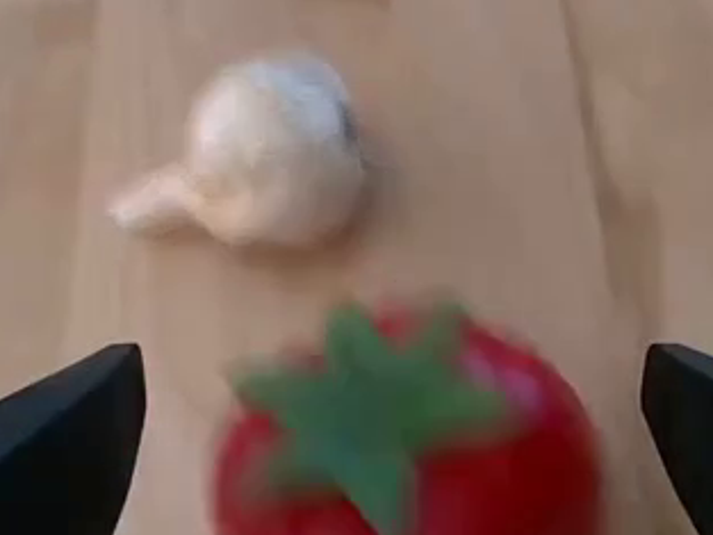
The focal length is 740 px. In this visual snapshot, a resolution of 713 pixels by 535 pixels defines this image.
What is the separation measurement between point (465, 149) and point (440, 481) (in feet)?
0.336

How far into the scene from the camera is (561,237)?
0.601 feet

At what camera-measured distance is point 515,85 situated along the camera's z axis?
0.199 meters

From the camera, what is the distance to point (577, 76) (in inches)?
7.78

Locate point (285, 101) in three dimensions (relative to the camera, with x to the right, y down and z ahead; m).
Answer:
(-0.016, -0.036, 0.161)

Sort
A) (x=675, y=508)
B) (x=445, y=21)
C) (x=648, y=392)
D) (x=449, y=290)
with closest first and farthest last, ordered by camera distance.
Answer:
(x=648, y=392) → (x=675, y=508) → (x=449, y=290) → (x=445, y=21)

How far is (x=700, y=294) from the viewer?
173 millimetres

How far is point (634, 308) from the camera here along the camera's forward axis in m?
0.175

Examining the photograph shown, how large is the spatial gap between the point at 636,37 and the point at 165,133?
0.133 meters

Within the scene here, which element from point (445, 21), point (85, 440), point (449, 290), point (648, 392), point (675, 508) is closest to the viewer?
point (85, 440)

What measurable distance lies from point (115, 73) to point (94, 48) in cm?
1.3

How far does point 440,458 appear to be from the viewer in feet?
0.388

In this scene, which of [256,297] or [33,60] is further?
[33,60]

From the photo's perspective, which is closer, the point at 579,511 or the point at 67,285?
the point at 579,511

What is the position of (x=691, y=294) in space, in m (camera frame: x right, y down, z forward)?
(0.077, 0.006, 0.174)

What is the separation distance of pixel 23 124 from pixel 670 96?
0.603 ft

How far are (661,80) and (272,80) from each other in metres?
0.103

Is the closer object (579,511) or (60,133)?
(579,511)

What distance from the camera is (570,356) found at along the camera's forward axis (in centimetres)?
17.3

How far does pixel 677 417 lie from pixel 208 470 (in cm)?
11.3

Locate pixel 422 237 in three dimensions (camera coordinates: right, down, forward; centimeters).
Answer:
(1.7, -0.8, 18.8)

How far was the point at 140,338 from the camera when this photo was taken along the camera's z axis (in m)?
0.190

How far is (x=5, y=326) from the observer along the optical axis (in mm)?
197
